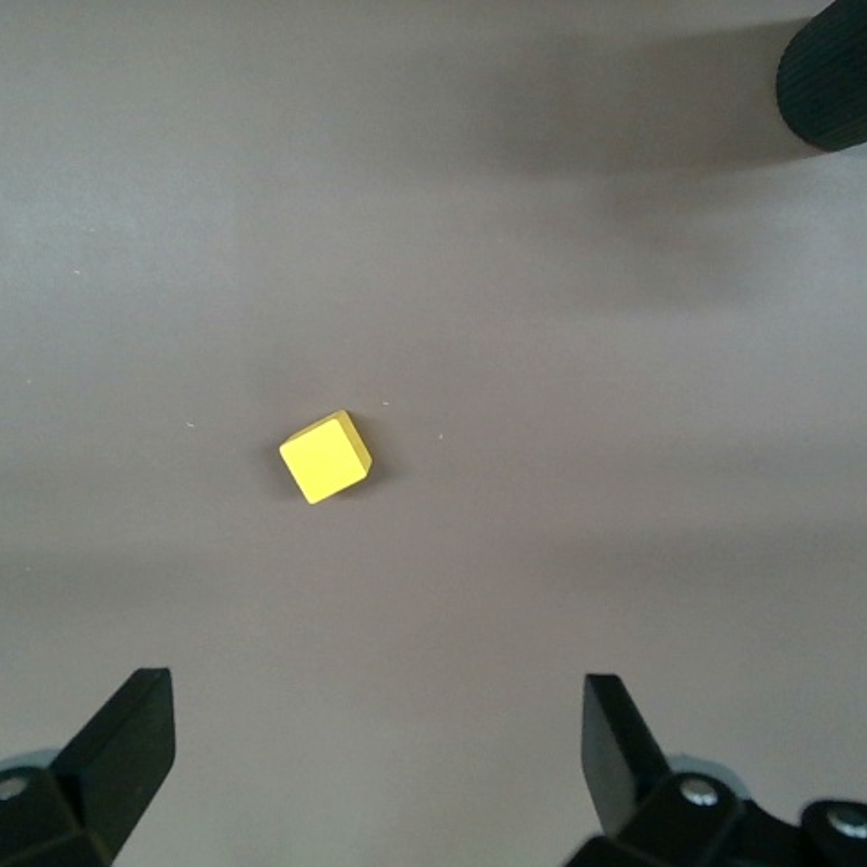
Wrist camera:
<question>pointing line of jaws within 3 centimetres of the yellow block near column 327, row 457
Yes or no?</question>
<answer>No</answer>
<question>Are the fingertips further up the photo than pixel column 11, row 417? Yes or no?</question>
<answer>No.</answer>
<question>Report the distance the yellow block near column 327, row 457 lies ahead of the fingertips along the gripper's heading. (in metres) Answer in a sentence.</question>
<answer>The approach-axis offset between the TCP and the yellow block near column 327, row 457 is 0.348 metres.</answer>
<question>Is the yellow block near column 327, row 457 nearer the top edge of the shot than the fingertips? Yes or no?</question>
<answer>Yes.</answer>
